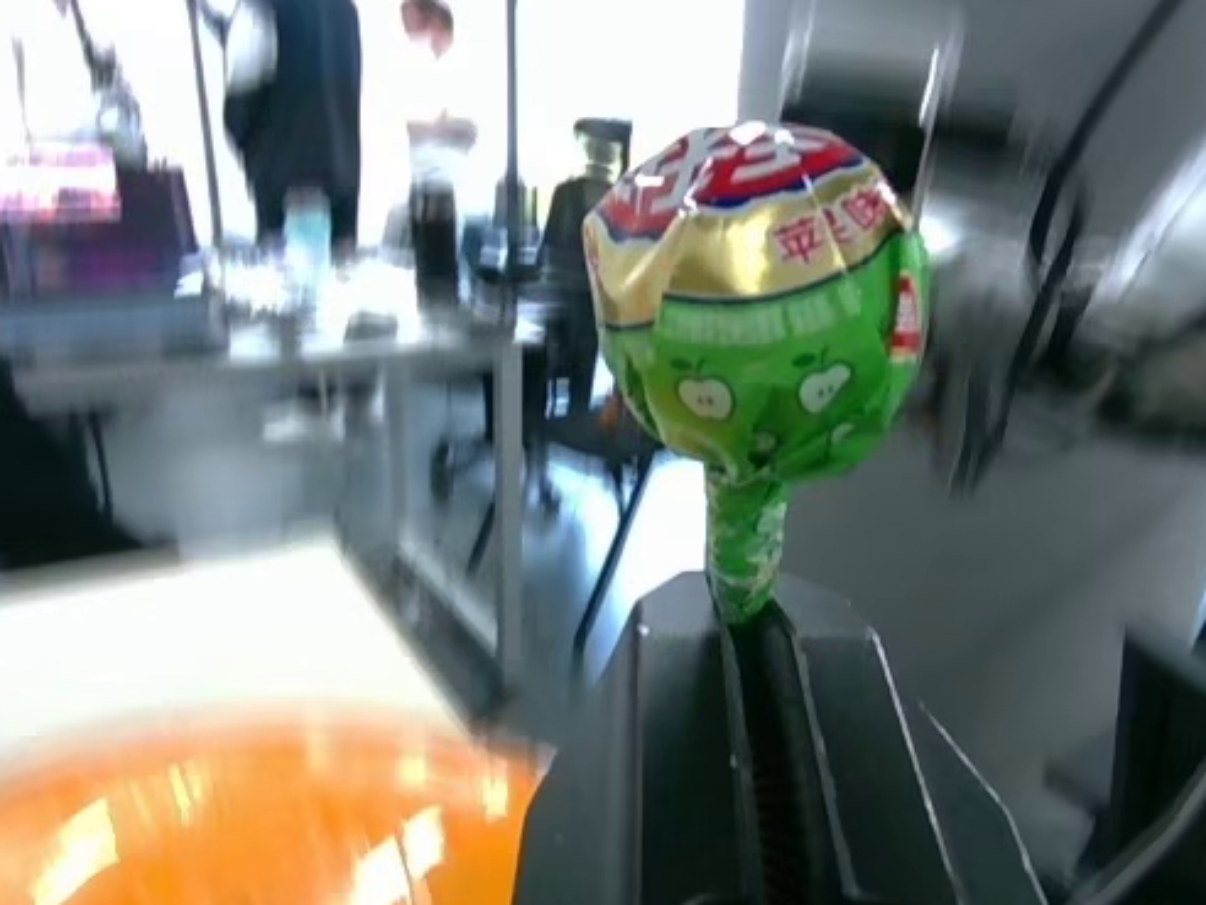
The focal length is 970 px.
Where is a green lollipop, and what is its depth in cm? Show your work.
Pixel: (753, 293)
Endpoints: (633, 416), (925, 283)
Apparent size = √((925 − 633)² + (416 − 283)²) = 321 px
Physical size ≈ 2.6 cm
Distance = focal length × physical size ÷ apparent size = 970 × 2.6 ÷ 321 = 7.9 cm
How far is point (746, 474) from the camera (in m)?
0.077
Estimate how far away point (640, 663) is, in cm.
7.8
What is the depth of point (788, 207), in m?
0.074
